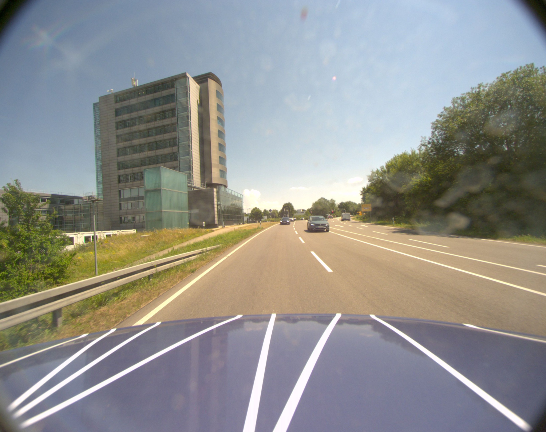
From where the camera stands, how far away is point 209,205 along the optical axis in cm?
4173

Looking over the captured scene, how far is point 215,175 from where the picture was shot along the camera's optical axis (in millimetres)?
48412

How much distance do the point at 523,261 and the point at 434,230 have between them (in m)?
13.2

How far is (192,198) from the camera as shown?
4292 cm

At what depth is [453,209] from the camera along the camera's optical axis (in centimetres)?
1981

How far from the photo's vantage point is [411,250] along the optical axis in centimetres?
858

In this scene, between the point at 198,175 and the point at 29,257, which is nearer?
the point at 29,257

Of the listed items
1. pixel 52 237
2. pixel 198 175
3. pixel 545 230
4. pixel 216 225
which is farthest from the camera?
pixel 198 175

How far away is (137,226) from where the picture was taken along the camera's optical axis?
4825 centimetres

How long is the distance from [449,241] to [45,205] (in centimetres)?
2285

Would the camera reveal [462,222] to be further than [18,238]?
Yes

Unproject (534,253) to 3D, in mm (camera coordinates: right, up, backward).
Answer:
(10375, -1400, -7646)

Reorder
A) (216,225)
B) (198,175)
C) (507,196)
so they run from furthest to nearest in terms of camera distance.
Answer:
(198,175)
(216,225)
(507,196)

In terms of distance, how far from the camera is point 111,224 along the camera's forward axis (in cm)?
5061

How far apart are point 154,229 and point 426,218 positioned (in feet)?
124

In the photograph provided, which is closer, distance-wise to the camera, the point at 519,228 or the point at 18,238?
the point at 18,238

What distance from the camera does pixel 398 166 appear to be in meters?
33.9

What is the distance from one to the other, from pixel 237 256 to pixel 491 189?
2181cm

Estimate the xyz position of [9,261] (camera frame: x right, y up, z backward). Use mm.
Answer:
(-12548, -2062, -9080)

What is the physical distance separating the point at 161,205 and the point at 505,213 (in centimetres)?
3865

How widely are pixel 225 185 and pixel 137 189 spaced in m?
21.7

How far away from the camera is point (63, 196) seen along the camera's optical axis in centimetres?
5791

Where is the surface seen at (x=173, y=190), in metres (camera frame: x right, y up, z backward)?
(-16.56, 4.55, -31.41)
